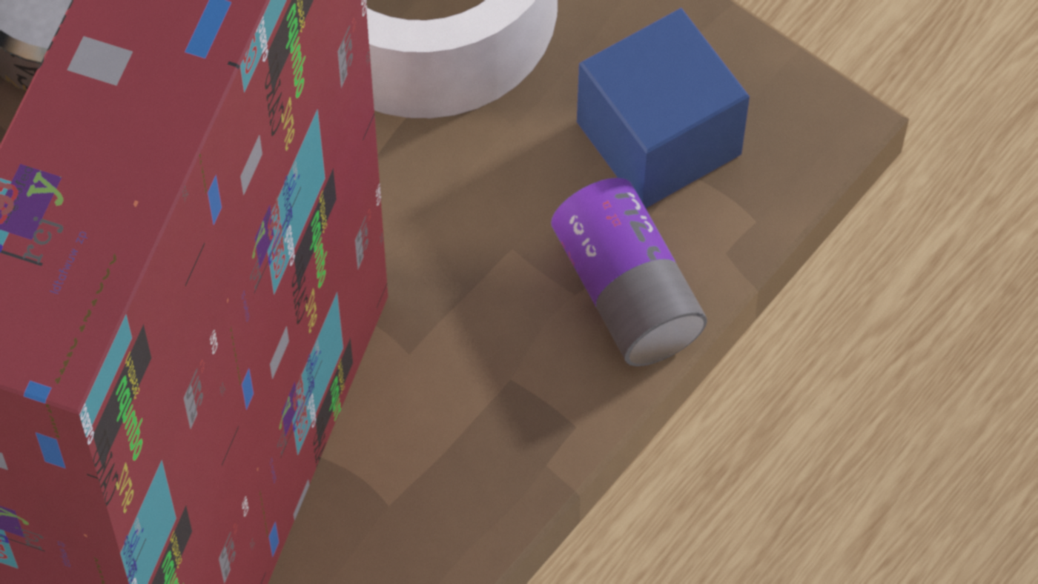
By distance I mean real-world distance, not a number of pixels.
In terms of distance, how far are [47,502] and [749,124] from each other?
1.315 ft

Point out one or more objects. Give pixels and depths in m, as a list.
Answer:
- battery (629, 272): 1.105 m

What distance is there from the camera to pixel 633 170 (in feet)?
3.731

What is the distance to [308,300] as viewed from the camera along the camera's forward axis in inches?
39.67

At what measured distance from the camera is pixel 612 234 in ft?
3.647

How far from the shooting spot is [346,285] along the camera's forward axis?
1.058 meters

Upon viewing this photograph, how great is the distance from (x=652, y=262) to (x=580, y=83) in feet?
0.259

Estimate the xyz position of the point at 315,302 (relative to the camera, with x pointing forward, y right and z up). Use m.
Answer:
(1.019, -0.067, -0.004)

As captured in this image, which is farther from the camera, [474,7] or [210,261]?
[474,7]

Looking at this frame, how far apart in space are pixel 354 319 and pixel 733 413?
0.927 m

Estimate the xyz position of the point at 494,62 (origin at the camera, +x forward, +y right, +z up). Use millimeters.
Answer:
(1150, -9, 85)

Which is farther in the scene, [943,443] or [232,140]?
[943,443]

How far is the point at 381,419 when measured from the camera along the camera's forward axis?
1115 mm

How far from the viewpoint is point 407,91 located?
1.154 m

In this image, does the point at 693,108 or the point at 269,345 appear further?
the point at 693,108

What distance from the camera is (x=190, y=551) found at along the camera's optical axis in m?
0.955

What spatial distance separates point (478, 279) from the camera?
1.140m

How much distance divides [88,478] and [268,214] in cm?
12.3
